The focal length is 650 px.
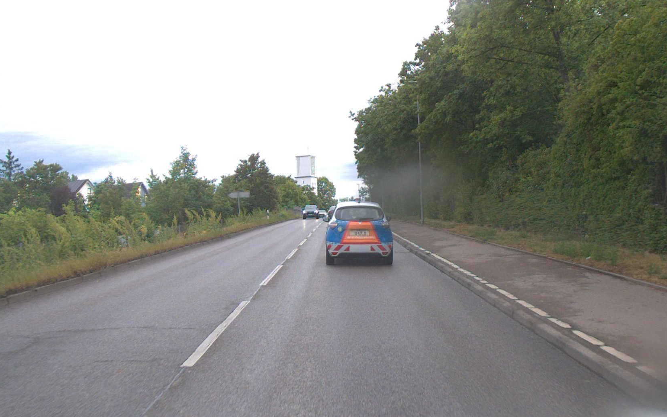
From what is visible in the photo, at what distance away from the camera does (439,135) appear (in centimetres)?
3562

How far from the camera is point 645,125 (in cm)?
1369

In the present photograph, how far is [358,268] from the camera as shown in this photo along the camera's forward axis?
15291mm

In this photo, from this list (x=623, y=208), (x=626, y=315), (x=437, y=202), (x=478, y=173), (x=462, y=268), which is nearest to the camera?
(x=626, y=315)

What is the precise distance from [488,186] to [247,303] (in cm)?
2438

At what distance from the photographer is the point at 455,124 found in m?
33.9

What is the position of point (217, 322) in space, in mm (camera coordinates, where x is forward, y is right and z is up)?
(8472, -1488, -1395)

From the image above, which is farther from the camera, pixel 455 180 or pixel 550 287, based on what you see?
pixel 455 180

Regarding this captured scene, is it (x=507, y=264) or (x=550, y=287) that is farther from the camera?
(x=507, y=264)

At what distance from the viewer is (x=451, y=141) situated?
127 ft

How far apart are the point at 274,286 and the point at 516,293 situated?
444cm

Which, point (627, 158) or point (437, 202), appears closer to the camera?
point (627, 158)

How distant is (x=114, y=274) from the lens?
48.6 feet

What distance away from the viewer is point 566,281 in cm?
1094

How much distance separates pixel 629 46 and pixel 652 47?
511mm

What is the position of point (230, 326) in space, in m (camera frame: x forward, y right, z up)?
(8.24, -1.29, -1.41)

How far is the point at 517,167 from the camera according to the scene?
1056 inches

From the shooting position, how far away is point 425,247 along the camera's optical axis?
20.5 metres

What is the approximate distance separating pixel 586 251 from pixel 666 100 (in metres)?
3.46

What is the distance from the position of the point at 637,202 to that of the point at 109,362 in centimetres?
1218

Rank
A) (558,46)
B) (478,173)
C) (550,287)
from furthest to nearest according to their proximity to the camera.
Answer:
1. (478,173)
2. (558,46)
3. (550,287)

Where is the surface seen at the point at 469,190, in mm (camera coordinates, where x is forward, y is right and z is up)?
(32510, 6837, 856)

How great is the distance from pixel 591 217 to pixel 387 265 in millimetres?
5795
